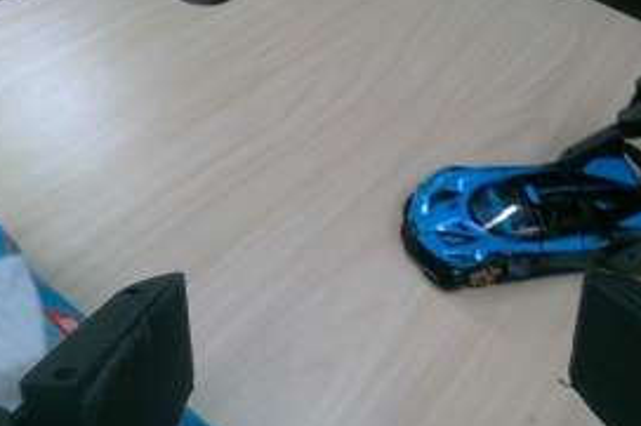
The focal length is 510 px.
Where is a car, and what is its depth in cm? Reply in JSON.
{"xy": [503, 224], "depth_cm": 26.7}
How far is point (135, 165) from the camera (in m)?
0.29
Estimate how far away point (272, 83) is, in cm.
34.8
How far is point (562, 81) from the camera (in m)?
0.39
